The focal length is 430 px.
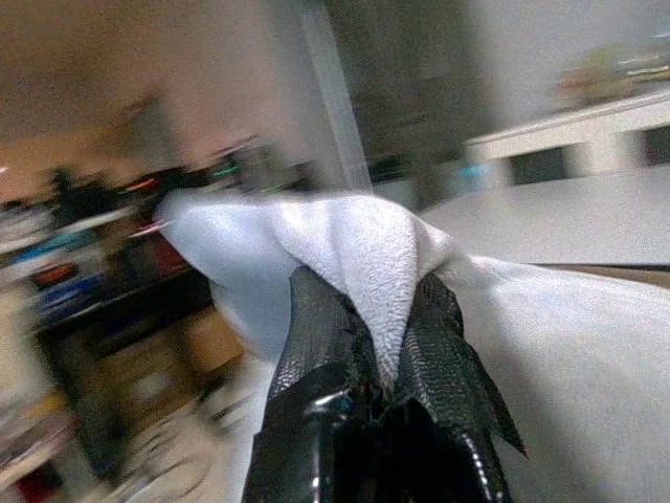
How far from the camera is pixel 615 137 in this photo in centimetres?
95.6

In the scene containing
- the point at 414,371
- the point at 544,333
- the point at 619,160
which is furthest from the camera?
the point at 619,160

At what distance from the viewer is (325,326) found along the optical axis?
0.067m

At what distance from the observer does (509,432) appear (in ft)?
0.190

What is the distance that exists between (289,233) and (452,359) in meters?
0.053

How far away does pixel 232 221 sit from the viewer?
0.113 meters

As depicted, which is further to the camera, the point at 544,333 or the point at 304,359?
the point at 544,333

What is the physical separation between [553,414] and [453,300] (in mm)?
33

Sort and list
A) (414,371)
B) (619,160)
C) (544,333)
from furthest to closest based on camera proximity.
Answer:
(619,160) → (544,333) → (414,371)

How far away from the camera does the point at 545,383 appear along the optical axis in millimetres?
86

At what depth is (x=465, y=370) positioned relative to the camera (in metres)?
0.061

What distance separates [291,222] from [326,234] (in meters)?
0.017

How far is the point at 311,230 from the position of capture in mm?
98

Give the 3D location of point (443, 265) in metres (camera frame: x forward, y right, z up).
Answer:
(0.089, 0.023, -0.004)

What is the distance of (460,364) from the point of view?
0.202 ft

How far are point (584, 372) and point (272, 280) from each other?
0.234 feet

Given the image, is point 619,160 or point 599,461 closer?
point 599,461

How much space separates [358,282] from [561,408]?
1.90 inches

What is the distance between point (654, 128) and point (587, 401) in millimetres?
1090

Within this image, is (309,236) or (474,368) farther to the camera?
(309,236)

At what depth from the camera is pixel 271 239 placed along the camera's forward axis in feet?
0.352

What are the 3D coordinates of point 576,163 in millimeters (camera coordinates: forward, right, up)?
(1016, 582, 203)

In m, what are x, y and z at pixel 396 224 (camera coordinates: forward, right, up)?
(0.083, 0.012, 0.005)
